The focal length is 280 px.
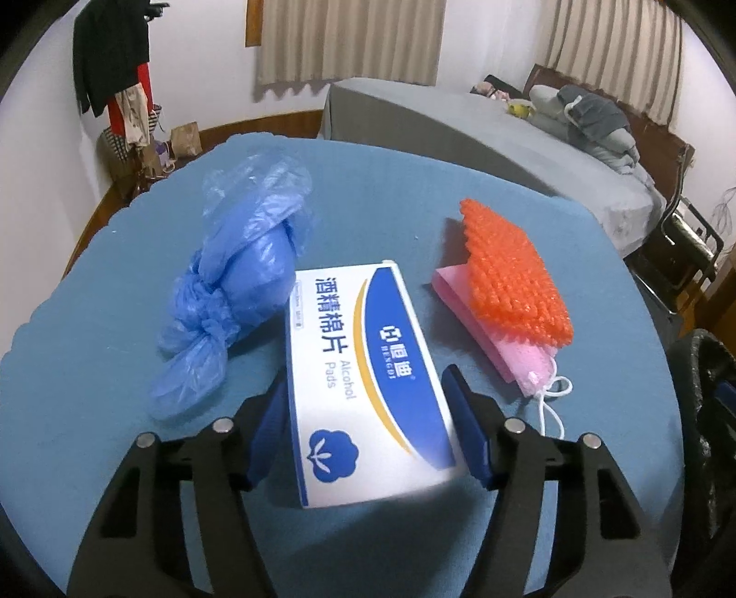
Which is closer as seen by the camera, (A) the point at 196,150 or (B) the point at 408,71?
(A) the point at 196,150

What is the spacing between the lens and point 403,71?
72.83 inches

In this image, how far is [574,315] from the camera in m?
0.172

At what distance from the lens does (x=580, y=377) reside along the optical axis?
13.8 centimetres

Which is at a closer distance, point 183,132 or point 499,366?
point 499,366

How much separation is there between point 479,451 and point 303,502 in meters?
0.055

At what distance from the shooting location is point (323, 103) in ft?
6.160

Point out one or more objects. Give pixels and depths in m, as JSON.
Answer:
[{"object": "blue table", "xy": [368, 193], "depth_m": 0.247}, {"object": "pink mask", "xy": [511, 354], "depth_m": 0.128}, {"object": "knotted blue plastic bag", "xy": [239, 285], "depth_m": 0.101}]

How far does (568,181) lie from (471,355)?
2.367 ft

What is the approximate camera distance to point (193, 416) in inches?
4.23

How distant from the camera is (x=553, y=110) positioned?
1140 mm

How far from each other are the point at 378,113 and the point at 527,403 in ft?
4.529

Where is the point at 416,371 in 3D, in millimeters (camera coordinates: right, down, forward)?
(17, 26, 102)

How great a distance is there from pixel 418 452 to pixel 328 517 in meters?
0.050

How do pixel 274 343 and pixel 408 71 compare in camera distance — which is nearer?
pixel 274 343

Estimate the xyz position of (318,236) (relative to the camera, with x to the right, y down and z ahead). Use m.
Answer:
(-0.037, -0.047, 0.199)

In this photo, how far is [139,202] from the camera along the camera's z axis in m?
0.234

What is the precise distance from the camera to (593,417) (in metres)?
0.120
